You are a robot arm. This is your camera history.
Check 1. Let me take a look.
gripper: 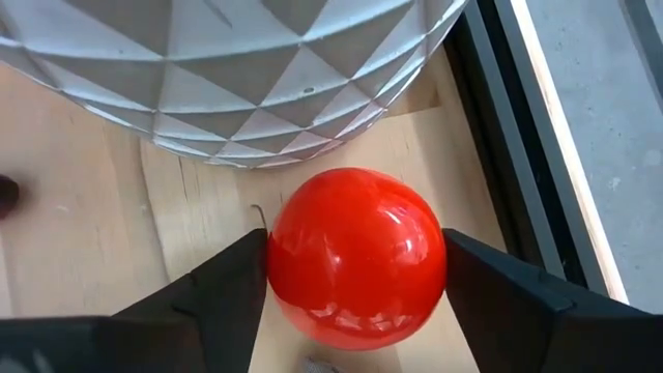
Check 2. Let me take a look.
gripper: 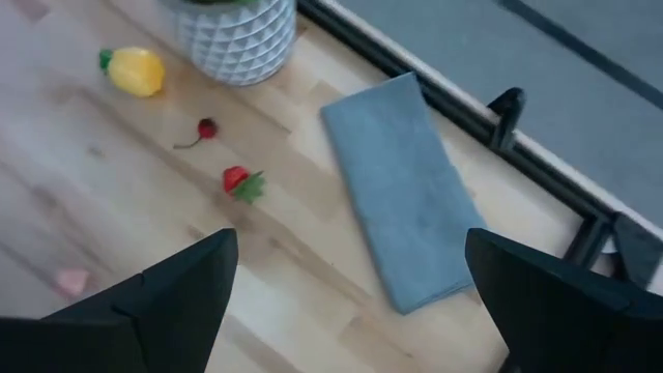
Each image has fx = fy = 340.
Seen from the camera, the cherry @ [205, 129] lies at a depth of 362 mm.
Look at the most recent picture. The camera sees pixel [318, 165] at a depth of 378 mm.
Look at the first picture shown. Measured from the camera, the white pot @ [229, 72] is 49 mm away.
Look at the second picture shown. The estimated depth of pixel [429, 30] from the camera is 1392 mm.
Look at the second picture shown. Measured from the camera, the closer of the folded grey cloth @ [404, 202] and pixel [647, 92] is the folded grey cloth @ [404, 202].
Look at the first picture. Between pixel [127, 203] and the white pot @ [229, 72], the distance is 105 mm.
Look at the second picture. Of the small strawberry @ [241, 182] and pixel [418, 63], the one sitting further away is pixel [418, 63].
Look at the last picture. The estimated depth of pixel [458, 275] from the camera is 350 mm.
